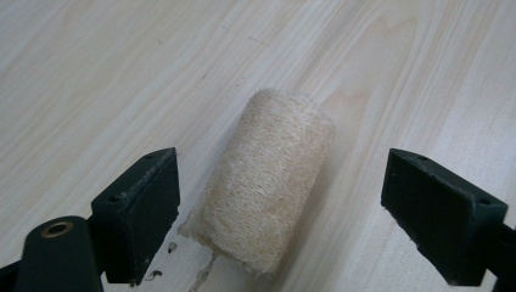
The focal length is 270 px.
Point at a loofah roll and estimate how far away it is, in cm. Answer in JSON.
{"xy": [268, 183], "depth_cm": 11.3}
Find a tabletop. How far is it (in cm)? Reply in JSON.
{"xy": [123, 73], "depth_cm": 20.1}
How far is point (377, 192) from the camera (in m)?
0.154
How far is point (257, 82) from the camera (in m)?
0.188
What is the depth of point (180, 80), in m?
0.194
